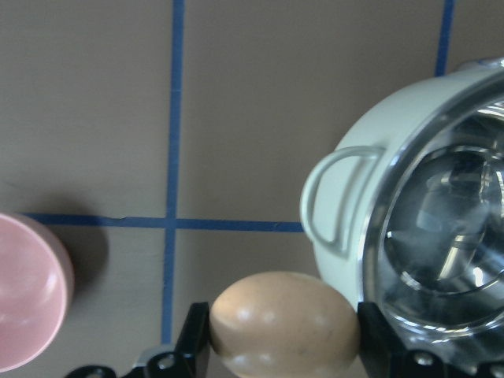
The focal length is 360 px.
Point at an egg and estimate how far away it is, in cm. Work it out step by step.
Pixel: (282, 324)
Opposite edges: (210, 324), (358, 324)
Span in the image = 358 - 210 = 148 px
Actual span ≈ 5.5 cm
Distance from the camera = focal length × actual span / span in the image = 360 × 5.5 / 148 = 13.4 cm
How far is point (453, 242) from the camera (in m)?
0.313
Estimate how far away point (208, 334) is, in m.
0.142
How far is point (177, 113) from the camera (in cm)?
32.3
